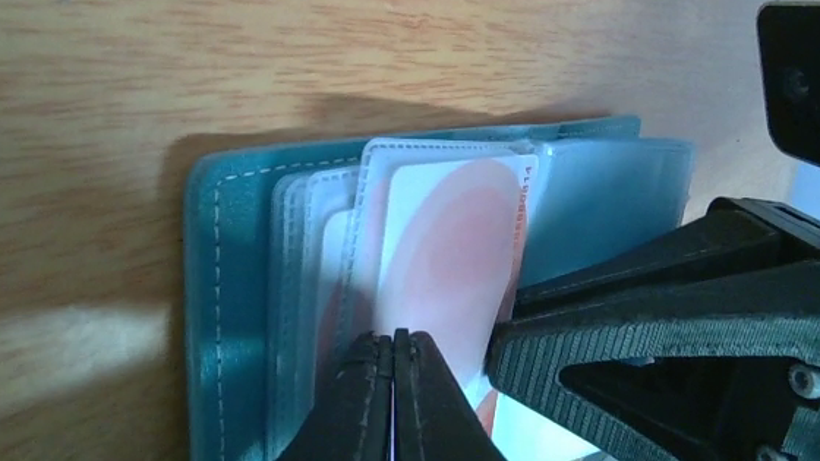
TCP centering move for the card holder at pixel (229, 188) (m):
left: 0.02, then up: 0.03
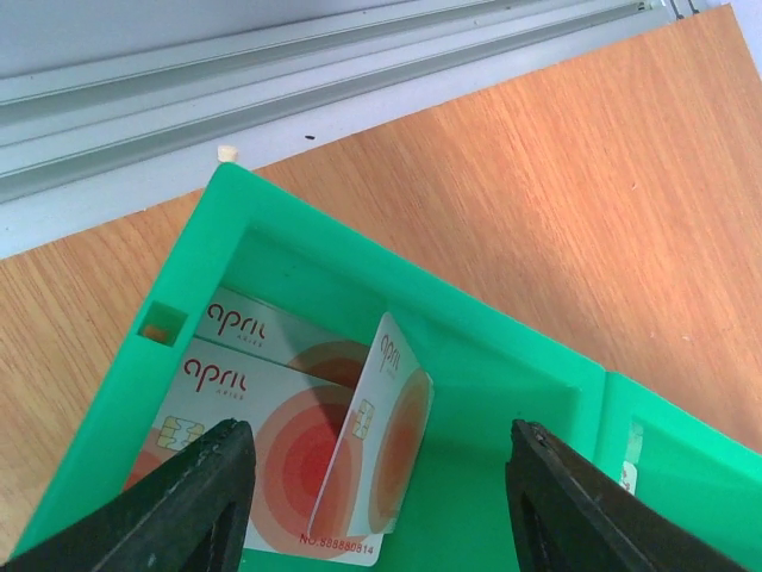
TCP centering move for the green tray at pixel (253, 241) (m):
left: 0.03, then up: 0.04
